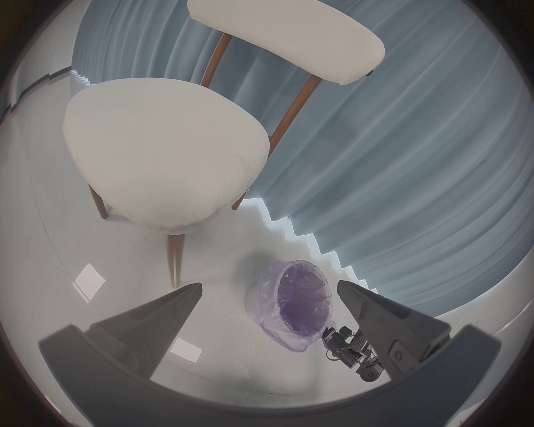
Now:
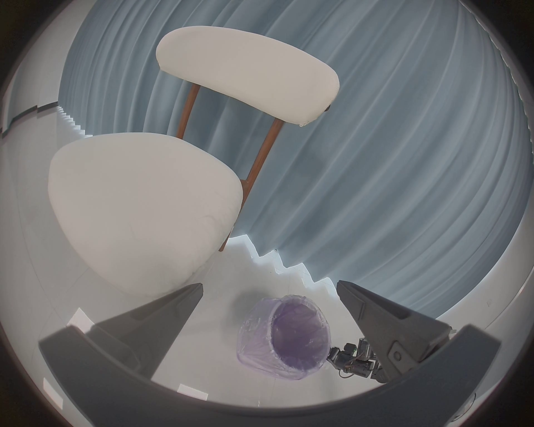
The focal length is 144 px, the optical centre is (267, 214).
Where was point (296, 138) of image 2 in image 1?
[329, 102]
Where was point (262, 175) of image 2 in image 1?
[288, 136]
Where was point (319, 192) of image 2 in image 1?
[344, 162]
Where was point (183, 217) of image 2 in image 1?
[211, 153]
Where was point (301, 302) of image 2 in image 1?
[311, 270]
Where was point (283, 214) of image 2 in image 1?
[303, 179]
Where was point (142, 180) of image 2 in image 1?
[167, 117]
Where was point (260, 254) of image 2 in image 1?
[273, 219]
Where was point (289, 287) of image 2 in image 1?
[297, 255]
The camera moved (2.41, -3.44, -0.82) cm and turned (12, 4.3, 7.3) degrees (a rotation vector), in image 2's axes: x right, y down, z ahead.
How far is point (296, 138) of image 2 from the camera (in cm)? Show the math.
In image 1: (329, 102)
Lens distortion: too large to triangulate
Estimated depth ~ 47.7 cm
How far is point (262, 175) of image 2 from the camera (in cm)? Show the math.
In image 1: (288, 136)
Lens distortion: too large to triangulate
Estimated depth ~ 53.9 cm
